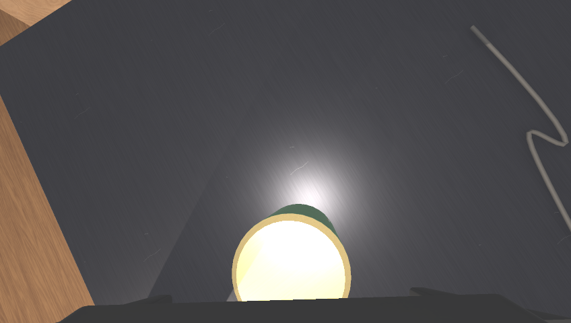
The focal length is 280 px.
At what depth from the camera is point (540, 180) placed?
0.857 ft

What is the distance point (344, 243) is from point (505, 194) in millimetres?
157

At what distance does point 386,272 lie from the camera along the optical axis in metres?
0.267

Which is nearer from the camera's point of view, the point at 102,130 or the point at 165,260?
the point at 165,260

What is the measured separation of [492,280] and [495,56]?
21.4cm

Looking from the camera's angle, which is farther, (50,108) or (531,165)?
(50,108)

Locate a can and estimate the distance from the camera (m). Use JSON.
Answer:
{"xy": [291, 258], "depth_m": 0.170}

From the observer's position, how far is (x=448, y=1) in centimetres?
28.5

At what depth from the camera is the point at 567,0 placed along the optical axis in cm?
27.3

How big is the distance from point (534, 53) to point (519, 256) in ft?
0.639

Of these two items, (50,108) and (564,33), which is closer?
(564,33)

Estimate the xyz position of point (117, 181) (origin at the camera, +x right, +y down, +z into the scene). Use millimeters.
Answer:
(-182, 22, 303)

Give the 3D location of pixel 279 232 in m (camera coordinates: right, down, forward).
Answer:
(-0.004, 0.044, 0.172)

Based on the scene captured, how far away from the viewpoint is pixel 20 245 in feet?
3.335

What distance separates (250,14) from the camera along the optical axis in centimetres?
30.5

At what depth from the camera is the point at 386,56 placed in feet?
0.939

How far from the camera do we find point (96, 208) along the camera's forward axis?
0.303 m

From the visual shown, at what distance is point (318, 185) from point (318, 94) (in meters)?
0.094
